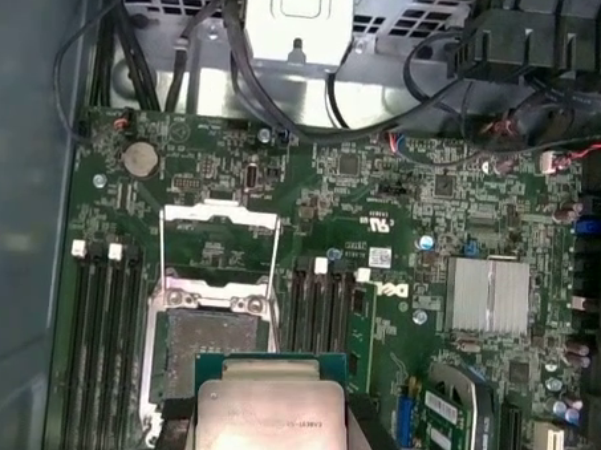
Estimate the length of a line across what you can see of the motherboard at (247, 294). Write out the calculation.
Real span ≈ 30.1 cm
Edges: (58, 289), (569, 303)
Apparent span = √((569 − 58)² + (303 − 289)²) = 511 px
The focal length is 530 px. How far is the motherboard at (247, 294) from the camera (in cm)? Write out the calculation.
Distance from the camera = focal length × real span ÷ apparent span = 530 × 30.1 ÷ 511 = 31.2 cm
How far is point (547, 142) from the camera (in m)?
0.315
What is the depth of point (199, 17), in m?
0.318
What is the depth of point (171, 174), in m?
0.312
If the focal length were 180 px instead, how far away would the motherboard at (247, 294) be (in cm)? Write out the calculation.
Distance from the camera = focal length × real span ÷ apparent span = 180 × 30.1 ÷ 511 = 10.6 cm
